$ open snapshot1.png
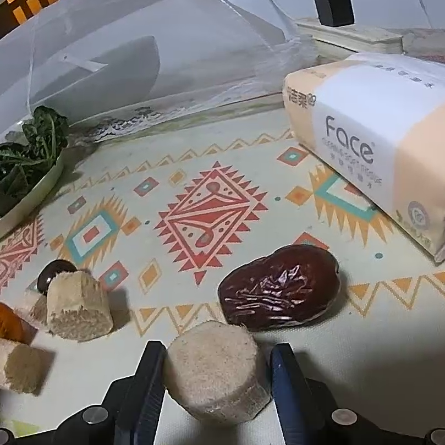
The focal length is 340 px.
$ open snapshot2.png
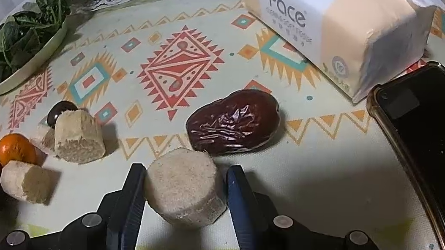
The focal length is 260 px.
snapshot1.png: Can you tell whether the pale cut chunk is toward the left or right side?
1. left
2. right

1

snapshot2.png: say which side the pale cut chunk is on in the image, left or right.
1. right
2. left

2

